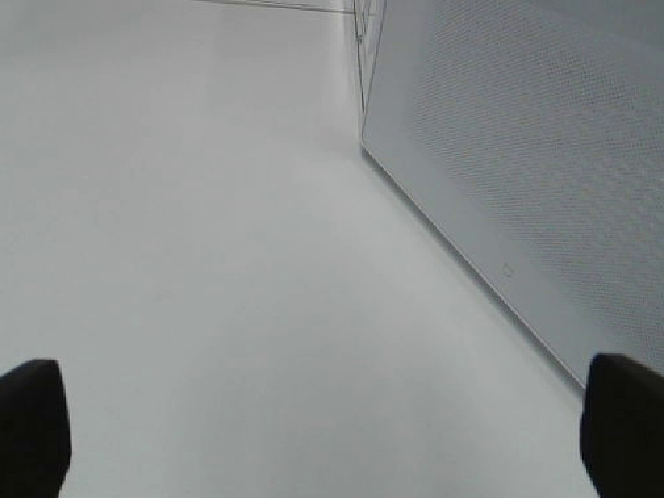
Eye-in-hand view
What's the distance to the surface at column 67, row 362 from the camera position?
About 0.403 metres
The surface at column 151, row 394 is how far from the camera?
About 0.393 metres
How far is the surface at column 151, row 394 to the surface at column 67, row 362?
About 0.058 metres
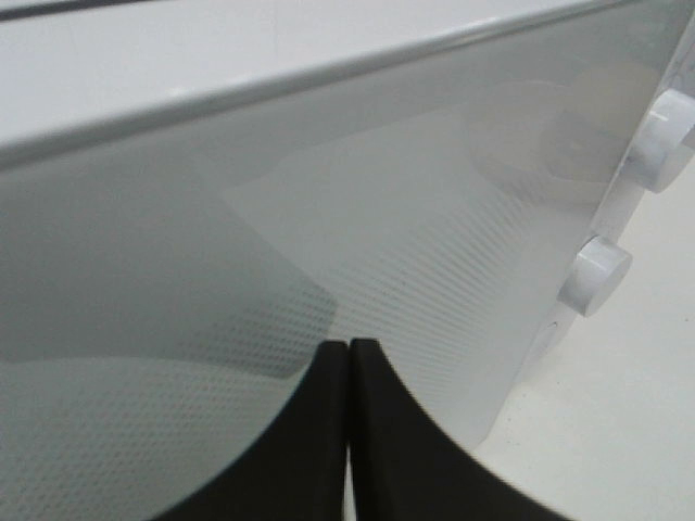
What's the distance to the surface at column 661, row 297 from the camera position?
About 0.426 metres
The surface at column 682, row 321 is how far from the camera?
About 0.409 metres
How far is the surface at column 682, row 321 to the surface at column 140, row 282?
About 0.436 metres
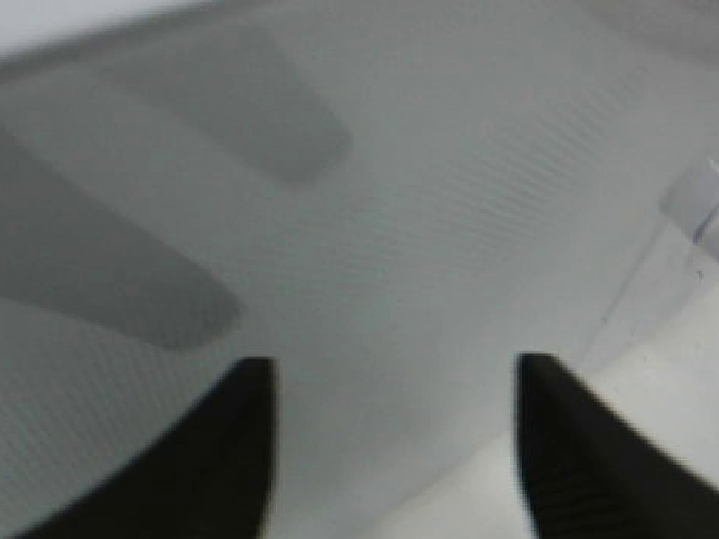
What's the distance to the surface at column 45, row 331 from the camera position?
About 0.101 metres
The surface at column 151, row 522 is how far from the camera?
About 0.077 metres
How far is the surface at column 30, row 321 to the surface at column 551, row 532?
About 0.068 metres
